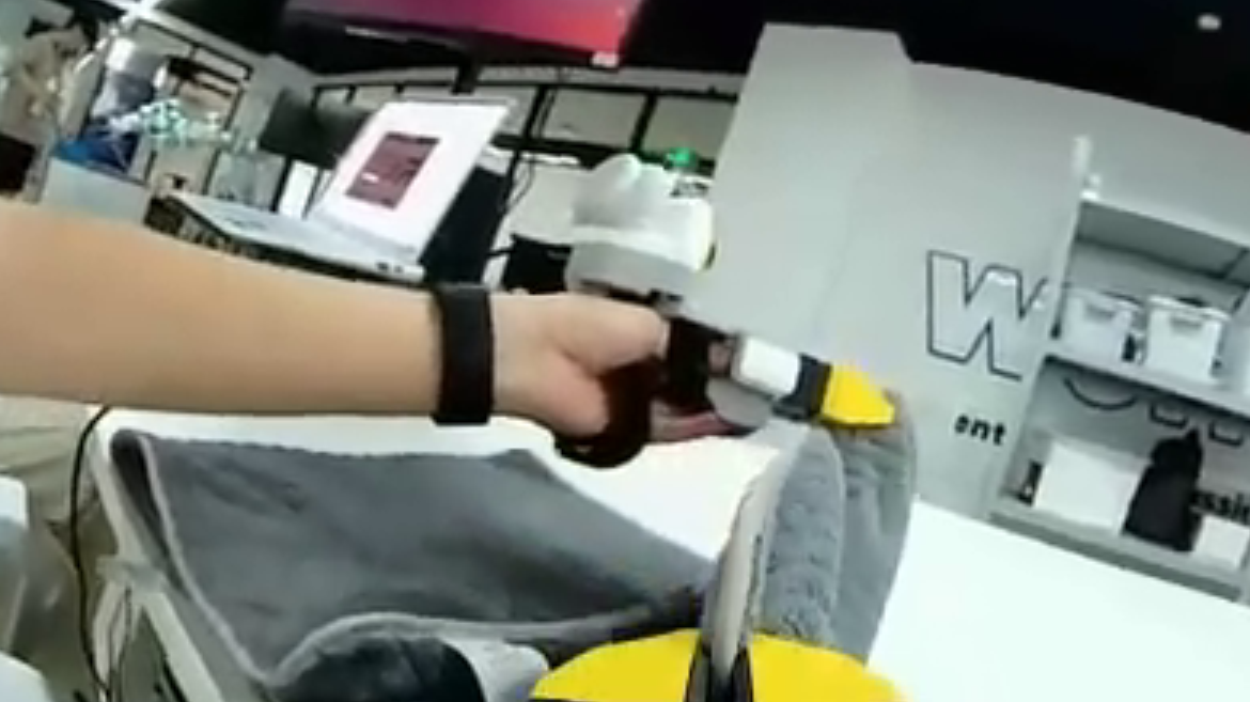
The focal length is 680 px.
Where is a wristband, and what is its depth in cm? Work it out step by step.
Position in the image: (466, 347)
Opposite edges: (462, 286), (466, 424)
Apparent span = sqrt((466 - 462)^2 + (424 - 286)^2) = 138 px
Actual span ≈ 6.4 cm
Depth = focal length * actual span / apparent span = 680 * 6.4 / 138 = 31.5 cm
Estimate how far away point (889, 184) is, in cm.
296.6
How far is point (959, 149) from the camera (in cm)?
286.7
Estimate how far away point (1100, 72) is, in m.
2.516
